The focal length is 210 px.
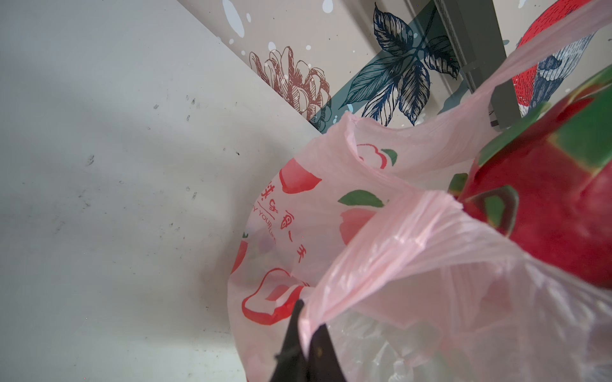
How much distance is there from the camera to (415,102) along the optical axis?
61.0cm

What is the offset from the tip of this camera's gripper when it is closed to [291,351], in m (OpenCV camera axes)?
(-0.003, -0.004, -0.029)

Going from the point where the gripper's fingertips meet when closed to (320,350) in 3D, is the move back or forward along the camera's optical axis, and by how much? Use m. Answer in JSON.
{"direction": "back", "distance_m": 0.028}

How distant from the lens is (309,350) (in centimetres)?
6.6

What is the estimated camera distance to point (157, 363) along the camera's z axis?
0.591 ft

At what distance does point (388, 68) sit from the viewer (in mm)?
542

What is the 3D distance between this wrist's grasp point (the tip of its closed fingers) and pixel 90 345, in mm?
181

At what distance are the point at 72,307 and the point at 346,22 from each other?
587 millimetres

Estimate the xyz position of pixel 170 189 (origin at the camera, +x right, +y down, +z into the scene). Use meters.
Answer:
(-0.157, 0.004, 0.251)

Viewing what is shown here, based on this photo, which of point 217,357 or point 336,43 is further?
point 336,43

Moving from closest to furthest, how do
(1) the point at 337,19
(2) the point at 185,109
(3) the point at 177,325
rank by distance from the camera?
(3) the point at 177,325, (2) the point at 185,109, (1) the point at 337,19

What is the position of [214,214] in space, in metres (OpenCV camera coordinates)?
(-0.117, 0.033, 0.278)

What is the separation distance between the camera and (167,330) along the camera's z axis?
0.636 feet

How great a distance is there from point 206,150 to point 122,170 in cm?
10.7

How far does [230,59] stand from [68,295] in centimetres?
45.1

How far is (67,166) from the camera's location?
0.636ft

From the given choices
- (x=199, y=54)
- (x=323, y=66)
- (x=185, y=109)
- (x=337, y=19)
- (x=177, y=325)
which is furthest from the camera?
(x=323, y=66)

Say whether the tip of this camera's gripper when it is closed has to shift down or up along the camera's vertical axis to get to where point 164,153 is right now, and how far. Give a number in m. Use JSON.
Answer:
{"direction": "up", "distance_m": 0.089}

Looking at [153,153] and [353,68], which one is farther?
[353,68]

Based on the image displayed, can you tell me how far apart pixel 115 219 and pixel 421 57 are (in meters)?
0.649

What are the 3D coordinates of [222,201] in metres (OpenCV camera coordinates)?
(-0.113, 0.019, 0.295)

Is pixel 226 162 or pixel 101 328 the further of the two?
pixel 226 162

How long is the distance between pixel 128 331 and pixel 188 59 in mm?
376

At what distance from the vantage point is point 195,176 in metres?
0.282

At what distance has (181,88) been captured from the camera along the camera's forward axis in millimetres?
331

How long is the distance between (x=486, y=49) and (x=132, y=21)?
0.558m

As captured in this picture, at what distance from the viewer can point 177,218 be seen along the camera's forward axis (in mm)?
243
